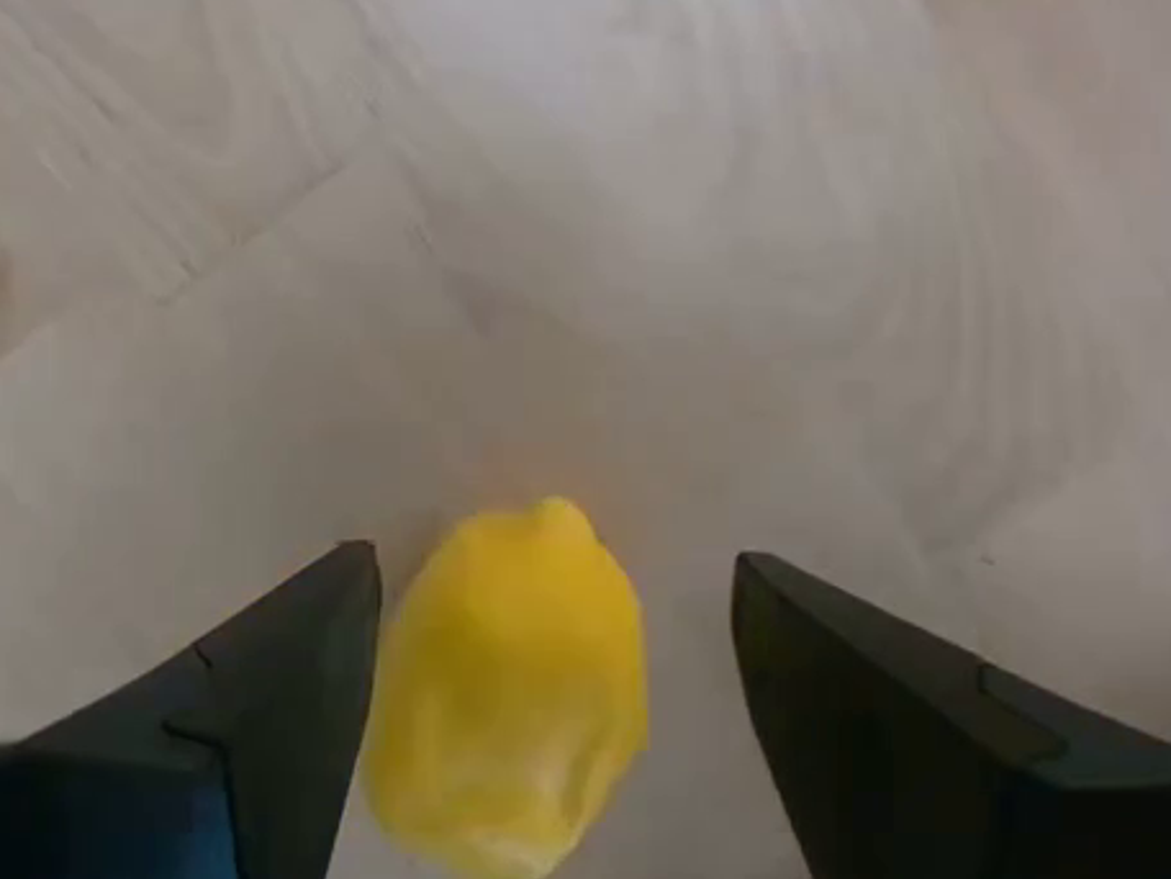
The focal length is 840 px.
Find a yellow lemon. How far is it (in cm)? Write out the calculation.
Pixel: (504, 695)
Endpoints: (407, 847), (606, 547)
Apparent size = sqrt((606 - 407)**2 + (847 - 547)**2) = 360 px
Real size ~ 5.6 cm
Distance from the camera = focal length * real size / apparent size = 840 * 5.6 / 360 = 13.1 cm
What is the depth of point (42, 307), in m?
0.152
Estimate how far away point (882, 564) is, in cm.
15.9
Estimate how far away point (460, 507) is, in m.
0.159
